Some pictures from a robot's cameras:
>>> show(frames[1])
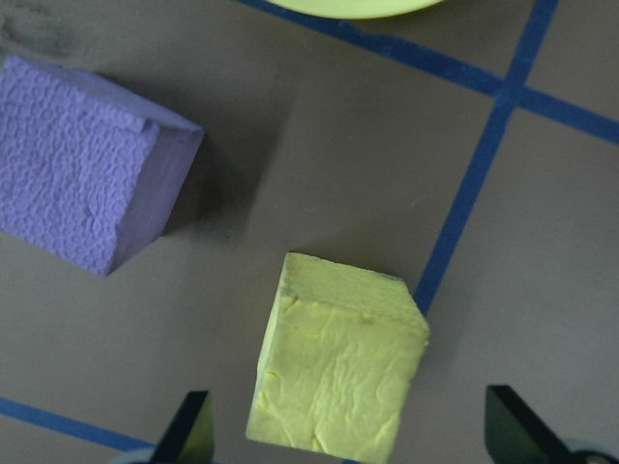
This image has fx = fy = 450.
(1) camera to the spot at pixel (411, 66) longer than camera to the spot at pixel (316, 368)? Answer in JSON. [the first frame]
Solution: {"result": true}
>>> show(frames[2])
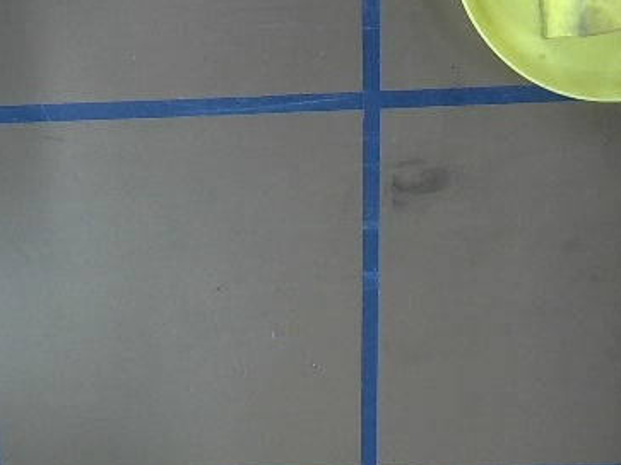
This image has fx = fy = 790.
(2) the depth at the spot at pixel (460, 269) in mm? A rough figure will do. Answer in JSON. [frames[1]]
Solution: {"result_mm": 224}
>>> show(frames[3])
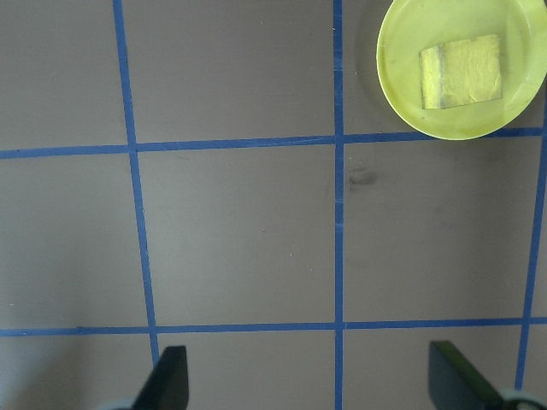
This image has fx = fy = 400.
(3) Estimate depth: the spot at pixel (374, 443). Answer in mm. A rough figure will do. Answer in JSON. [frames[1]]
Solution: {"result_mm": 177}
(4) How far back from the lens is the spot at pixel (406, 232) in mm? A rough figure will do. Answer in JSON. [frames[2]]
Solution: {"result_mm": 477}
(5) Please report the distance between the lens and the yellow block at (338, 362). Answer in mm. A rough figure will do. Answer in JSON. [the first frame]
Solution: {"result_mm": 170}
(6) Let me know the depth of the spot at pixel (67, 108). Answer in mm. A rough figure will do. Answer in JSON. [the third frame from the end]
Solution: {"result_mm": 145}
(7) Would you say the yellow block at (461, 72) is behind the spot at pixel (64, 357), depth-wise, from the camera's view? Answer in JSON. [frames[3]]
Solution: {"result": false}
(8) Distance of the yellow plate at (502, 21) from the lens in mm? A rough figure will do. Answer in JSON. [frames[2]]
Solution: {"result_mm": 451}
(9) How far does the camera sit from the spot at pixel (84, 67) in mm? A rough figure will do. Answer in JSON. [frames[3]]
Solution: {"result_mm": 450}
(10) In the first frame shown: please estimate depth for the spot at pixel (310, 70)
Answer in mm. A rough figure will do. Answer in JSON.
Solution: {"result_mm": 204}
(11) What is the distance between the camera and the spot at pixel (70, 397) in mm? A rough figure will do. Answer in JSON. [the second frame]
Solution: {"result_mm": 490}
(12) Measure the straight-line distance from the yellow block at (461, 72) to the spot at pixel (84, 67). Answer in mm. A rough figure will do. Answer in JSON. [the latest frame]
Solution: {"result_mm": 405}
